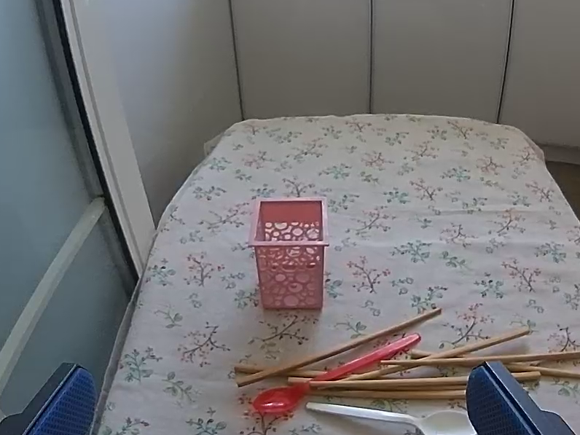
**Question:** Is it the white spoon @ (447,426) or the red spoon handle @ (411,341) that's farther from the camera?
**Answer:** My answer is the red spoon handle.

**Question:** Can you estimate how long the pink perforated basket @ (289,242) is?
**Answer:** 4.8 inches.

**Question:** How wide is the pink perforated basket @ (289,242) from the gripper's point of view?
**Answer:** Just about 2.7 inches.

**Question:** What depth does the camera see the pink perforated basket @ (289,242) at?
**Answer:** It's 17.2 inches away.

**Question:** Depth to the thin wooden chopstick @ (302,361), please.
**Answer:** I'd estimate 17.2 inches.

